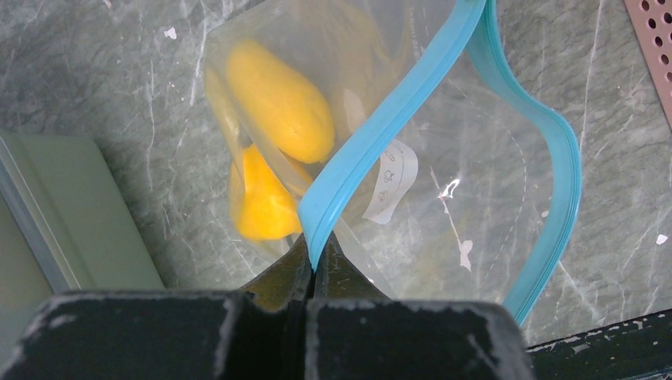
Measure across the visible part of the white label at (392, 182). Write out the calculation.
Actual span ≈ 8.0 cm
Edges: (381, 223), (404, 145)
Span in the image = √((404 − 381)² + (223 − 145)²) = 81 px
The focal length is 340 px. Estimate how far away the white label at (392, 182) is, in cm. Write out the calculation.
Distance from the camera = focal length × actual span ÷ span in the image = 340 × 8.0 ÷ 81 = 33.6 cm
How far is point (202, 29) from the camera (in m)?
0.323
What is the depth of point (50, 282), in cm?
26.2
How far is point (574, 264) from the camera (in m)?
0.330
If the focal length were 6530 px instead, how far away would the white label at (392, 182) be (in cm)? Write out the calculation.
Distance from the camera = focal length × actual span ÷ span in the image = 6530 × 8.0 ÷ 81 = 644.9 cm
